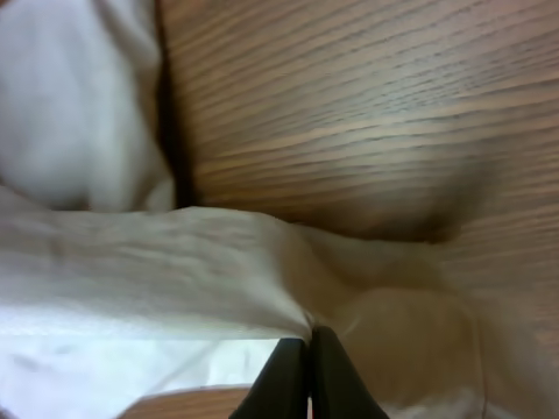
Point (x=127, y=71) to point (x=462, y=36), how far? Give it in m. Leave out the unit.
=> 0.229
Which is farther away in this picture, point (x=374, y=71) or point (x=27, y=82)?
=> point (x=27, y=82)
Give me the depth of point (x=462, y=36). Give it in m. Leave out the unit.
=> 0.222
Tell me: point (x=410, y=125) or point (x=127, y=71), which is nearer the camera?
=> point (x=410, y=125)
